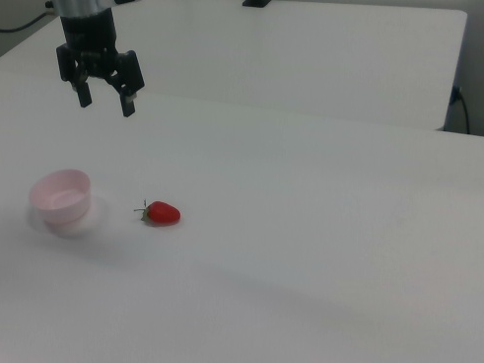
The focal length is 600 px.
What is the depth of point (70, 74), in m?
0.96
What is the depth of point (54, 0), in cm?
83.5
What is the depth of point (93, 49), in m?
0.86
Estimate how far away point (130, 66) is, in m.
0.87
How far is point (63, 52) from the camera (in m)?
0.93
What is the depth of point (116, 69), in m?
0.91
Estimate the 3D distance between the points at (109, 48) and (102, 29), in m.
0.03
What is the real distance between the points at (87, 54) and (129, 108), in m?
0.10
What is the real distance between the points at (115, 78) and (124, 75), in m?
0.03
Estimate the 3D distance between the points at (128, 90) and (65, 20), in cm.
13.5
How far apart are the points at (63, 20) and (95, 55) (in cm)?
6.9
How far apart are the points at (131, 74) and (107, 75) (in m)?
0.04
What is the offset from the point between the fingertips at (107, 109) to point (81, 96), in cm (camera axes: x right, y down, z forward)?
-4.3, -2.2, 0.9
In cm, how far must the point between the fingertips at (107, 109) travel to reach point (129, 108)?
5.7
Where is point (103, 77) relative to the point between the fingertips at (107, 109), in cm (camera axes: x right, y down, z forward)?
-0.2, -4.7, -5.7
